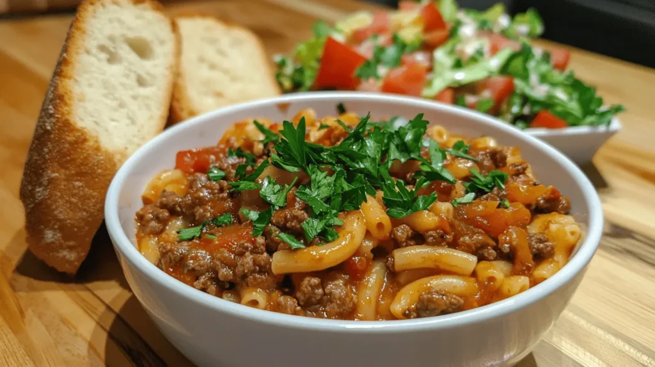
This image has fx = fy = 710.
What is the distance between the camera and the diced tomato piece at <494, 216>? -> 0.238 m
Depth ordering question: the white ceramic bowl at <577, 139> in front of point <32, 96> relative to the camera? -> yes
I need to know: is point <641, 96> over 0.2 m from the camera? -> yes
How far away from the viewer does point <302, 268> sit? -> 0.215 m
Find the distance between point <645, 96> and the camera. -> 0.446 m
